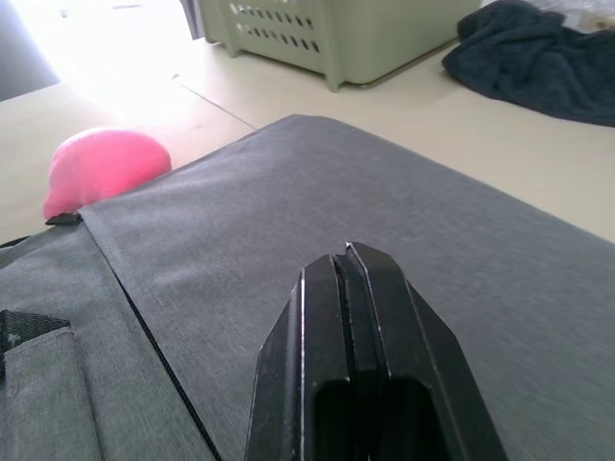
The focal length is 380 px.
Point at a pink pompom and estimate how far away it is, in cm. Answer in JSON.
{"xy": [103, 162], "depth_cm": 28.8}
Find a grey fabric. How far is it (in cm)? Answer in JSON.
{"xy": [208, 245], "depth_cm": 19.4}
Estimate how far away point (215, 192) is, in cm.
23.6
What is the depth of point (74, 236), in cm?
22.3
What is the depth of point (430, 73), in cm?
44.0
